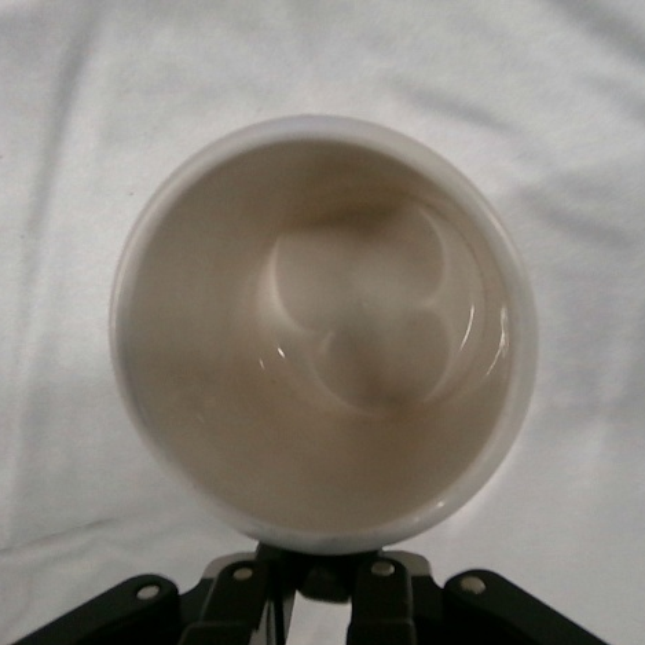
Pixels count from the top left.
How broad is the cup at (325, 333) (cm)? It's about 9.7 cm across.
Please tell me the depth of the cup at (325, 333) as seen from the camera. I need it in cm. Looks like 18.0 cm.
